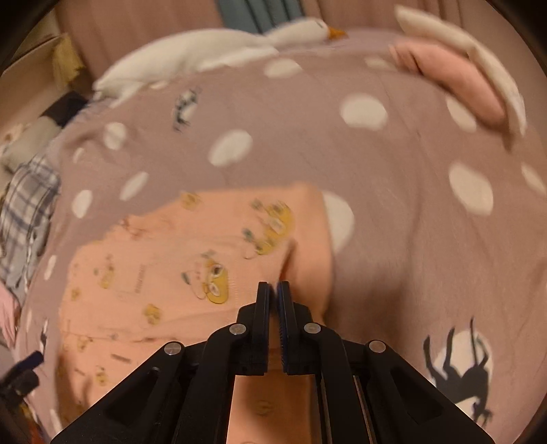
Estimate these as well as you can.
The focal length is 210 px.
what depth is point (x=448, y=191) at
Report lengths in mm. Format: JSON
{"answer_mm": 147}

Could you estimate how far point (x=253, y=311) is from the camera? Report lengths in mm. Format: JSON
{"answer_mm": 98}

Work out how far point (x=357, y=135) is from the camera's viewpoint. Report lengths in mm. Format: JSON
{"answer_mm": 215}

Which of point (x=112, y=297) and point (x=113, y=115) is at the front, depth-wise? Format: JSON
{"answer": "point (x=112, y=297)"}

Looking at this photo, what's the depth of point (x=250, y=105)? Report lengths in mm. Format: JSON
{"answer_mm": 277}

